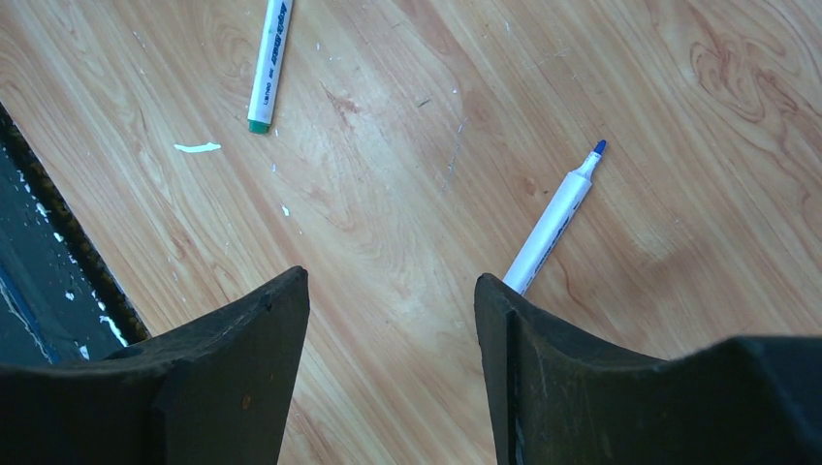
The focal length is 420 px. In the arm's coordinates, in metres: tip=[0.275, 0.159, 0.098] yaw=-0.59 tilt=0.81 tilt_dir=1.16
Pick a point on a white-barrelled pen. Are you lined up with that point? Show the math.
White-barrelled pen: pixel (572, 191)
Going straight down, the gripper lands at: (426, 248)
Gap right in the image: about 0.075 m
Gap up in the image: about 0.032 m
Image right, in the arm's axes = (cos(yaw), sin(yaw)) = (cos(-0.59), sin(-0.59)) = (0.831, -0.556)
Image up, in the arm's axes = (-sin(yaw), cos(yaw)) = (0.556, 0.831)
Move = gap right * image right + gap up * image up = 0.075 * (0.831, -0.556) + 0.032 * (0.556, 0.831) = (0.080, -0.015) m
Goal = tip + move = (0.275, 0.159) + (0.080, -0.015) = (0.355, 0.144) m
Distance to move = sqrt(0.080^2 + (-0.015)^2) = 0.081 m
Lined up (within 0.02 m)? 0.081 >= 0.02, so no
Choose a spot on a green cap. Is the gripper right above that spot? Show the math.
Green cap: pixel (258, 128)
Going straight down, the gripper lands at: (426, 248)
Gap right in the image: about -0.097 m
Gap up in the image: about 0.069 m
Image right, in the arm's axes = (cos(yaw), sin(yaw)) = (cos(-0.59), sin(-0.59)) = (0.831, -0.556)
Image up, in the arm's axes = (-sin(yaw), cos(yaw)) = (0.556, 0.831)
Move = gap right * image right + gap up * image up = -0.097 * (0.831, -0.556) + 0.069 * (0.556, 0.831) = (-0.042, 0.111) m
Goal = tip + move = (0.275, 0.159) + (-0.042, 0.111) = (0.233, 0.270) m
Distance to move = sqrt((-0.042)^2 + 0.111^2) = 0.119 m
Lined up (within 0.02 m)? 0.119 >= 0.02, so no
